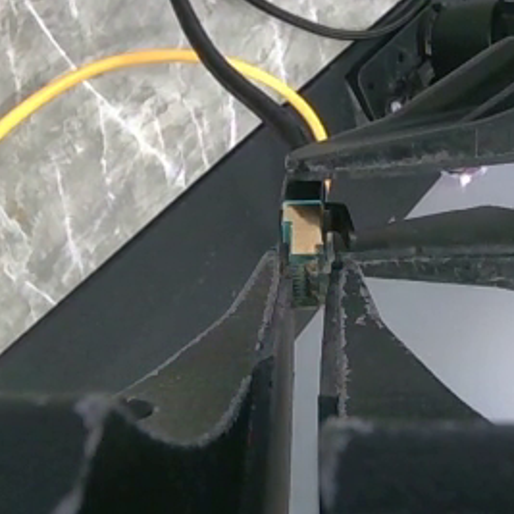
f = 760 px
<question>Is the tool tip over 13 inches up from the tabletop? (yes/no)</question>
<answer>No</answer>
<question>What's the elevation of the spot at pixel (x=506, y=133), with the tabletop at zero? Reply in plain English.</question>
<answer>The spot at pixel (x=506, y=133) is 10.0 inches above the tabletop.</answer>
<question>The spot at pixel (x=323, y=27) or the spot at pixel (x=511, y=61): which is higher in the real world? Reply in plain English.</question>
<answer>The one that's higher is the spot at pixel (x=511, y=61).</answer>
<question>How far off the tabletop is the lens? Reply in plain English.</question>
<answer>The camera is 13.0 inches above the tabletop.</answer>
